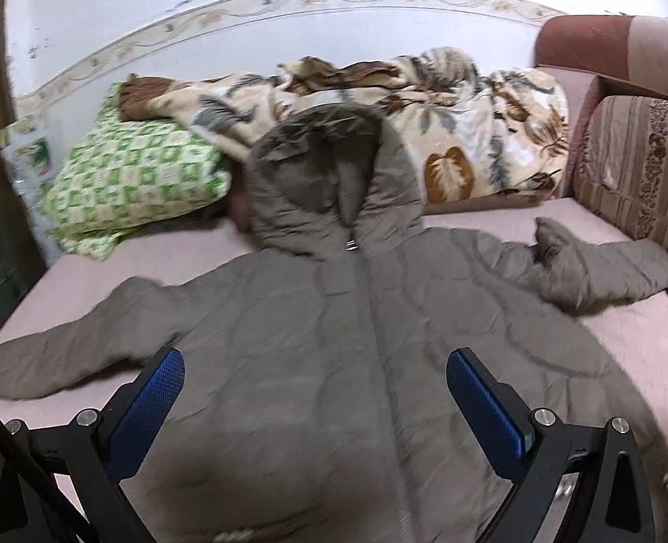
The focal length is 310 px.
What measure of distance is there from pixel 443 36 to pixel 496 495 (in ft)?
3.341

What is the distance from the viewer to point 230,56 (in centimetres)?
69.0

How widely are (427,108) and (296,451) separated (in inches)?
23.65

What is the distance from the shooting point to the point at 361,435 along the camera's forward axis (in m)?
0.243

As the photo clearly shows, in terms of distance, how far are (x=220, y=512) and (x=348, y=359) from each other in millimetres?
194

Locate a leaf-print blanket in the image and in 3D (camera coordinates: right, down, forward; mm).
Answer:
(446, 123), at (224, -287, 538)

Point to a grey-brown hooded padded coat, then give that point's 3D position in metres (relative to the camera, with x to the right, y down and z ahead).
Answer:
[329, 357], at (-0.004, 0.089, 0.317)

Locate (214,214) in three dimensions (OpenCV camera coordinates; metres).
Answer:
(-0.292, -0.138, 0.720)

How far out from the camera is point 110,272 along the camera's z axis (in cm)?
53.3

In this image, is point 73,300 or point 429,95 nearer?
point 73,300

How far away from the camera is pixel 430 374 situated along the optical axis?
28.8cm

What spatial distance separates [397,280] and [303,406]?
0.207 m

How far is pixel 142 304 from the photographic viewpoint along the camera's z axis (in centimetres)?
35.3

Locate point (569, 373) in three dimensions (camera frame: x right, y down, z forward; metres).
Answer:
(0.253, 0.111, 0.252)

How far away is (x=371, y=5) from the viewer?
63.8cm

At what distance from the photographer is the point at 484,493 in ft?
0.574

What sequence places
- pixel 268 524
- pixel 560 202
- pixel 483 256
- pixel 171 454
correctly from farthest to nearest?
pixel 560 202
pixel 483 256
pixel 171 454
pixel 268 524

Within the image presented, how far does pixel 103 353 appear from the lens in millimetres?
275

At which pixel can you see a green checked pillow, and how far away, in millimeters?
(135,184), 498 millimeters

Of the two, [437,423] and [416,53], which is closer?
[437,423]
